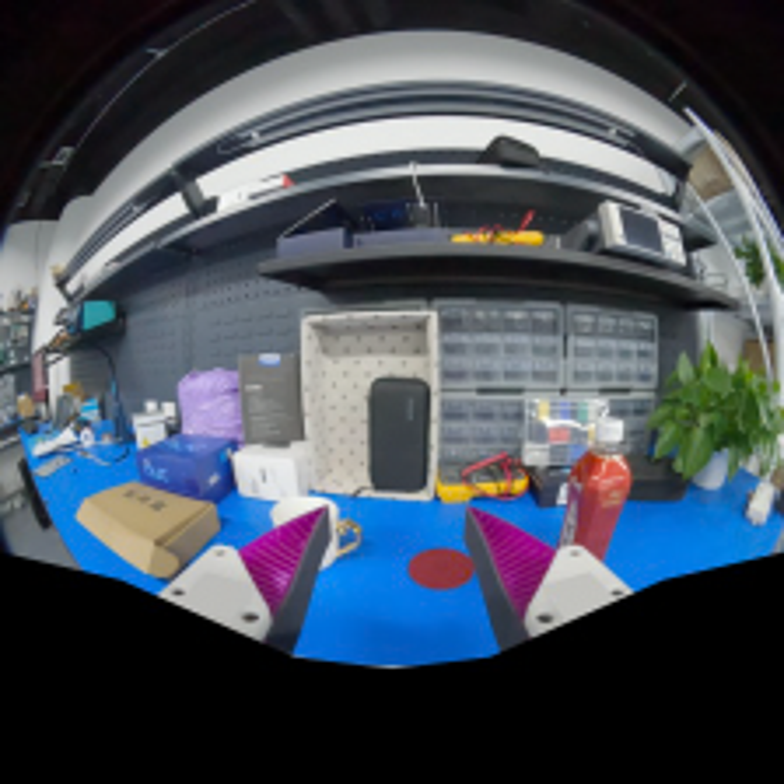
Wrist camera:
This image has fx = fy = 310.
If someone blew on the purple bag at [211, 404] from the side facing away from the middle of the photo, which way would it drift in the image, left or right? right
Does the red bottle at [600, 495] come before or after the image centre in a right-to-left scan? before
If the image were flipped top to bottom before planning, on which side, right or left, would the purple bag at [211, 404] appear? left
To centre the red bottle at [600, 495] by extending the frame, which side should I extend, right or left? right
